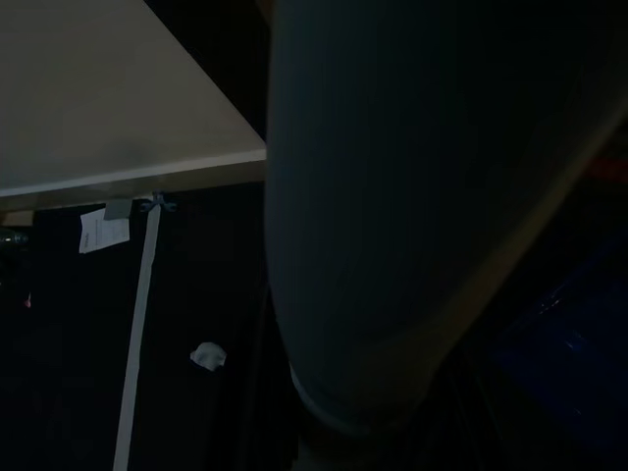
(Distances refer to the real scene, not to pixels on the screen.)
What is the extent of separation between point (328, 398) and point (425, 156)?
0.05 m

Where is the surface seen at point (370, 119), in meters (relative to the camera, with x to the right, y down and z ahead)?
(0.007, -0.015, 0.052)

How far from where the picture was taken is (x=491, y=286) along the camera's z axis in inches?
2.47

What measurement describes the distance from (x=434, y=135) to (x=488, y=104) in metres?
0.02

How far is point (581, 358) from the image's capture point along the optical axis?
56.6 centimetres

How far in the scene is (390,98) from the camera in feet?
0.23

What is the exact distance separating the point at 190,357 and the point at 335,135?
763 millimetres

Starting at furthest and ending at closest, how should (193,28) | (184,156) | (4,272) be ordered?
1. (4,272)
2. (184,156)
3. (193,28)

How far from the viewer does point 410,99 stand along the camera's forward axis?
7.0 cm

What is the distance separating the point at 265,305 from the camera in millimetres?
72

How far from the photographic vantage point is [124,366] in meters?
0.80

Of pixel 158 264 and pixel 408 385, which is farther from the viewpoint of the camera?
pixel 158 264

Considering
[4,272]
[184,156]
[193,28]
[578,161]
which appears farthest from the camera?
[4,272]

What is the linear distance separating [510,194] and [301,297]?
0.03 meters

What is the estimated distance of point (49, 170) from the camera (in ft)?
2.67

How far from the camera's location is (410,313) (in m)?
0.06

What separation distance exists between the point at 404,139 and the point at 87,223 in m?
1.00

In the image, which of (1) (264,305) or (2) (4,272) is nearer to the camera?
(1) (264,305)

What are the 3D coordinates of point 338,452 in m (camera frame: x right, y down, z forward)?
(0.004, 0.040, 0.072)

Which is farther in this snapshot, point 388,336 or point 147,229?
point 147,229

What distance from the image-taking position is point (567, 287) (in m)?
0.59

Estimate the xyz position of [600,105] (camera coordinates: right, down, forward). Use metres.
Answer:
(0.049, -0.022, 0.069)
